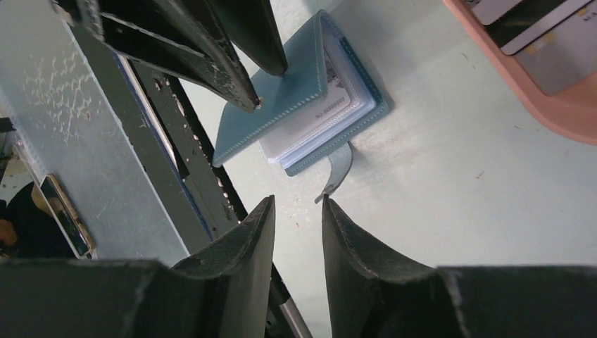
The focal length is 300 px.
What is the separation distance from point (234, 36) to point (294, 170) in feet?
0.386

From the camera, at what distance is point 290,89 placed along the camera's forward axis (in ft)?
0.559

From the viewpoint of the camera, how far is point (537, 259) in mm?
181

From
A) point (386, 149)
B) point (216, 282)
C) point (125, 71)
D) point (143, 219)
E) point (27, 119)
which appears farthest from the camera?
point (27, 119)

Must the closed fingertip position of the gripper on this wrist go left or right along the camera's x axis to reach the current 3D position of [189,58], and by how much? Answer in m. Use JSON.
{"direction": "left", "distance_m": 0.055}

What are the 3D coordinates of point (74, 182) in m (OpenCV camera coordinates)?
(-0.399, 0.024, 0.529)

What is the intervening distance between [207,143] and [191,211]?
9.4 cm

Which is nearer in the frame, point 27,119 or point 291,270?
point 291,270

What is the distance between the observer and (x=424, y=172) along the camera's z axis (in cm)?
20.1

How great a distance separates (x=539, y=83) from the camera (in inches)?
5.88

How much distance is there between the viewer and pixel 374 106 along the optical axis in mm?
197

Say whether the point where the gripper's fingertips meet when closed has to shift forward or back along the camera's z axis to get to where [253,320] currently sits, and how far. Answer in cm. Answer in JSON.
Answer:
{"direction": "back", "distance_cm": 7.0}

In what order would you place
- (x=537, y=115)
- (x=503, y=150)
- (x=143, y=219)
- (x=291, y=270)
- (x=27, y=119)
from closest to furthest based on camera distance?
(x=537, y=115) < (x=503, y=150) < (x=291, y=270) < (x=143, y=219) < (x=27, y=119)

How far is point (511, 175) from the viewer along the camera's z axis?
0.572 feet

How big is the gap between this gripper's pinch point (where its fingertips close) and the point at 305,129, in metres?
0.075

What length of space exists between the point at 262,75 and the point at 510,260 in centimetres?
19.8

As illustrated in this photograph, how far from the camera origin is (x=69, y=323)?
1.14 inches

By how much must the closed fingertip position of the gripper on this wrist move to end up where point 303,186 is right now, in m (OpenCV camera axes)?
(0.004, -0.002, 0.110)

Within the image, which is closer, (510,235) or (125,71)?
(510,235)

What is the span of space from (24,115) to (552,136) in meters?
0.759

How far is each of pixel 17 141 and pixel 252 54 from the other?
0.718 meters

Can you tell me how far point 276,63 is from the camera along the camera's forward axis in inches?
6.80

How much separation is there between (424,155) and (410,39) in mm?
73

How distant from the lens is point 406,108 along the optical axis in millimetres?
194

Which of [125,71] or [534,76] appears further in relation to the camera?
[125,71]

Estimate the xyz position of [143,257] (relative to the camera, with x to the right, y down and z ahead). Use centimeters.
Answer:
(-24.5, 13.7, 46.9)

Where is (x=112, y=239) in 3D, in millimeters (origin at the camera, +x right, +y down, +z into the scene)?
(-322, 120, 515)
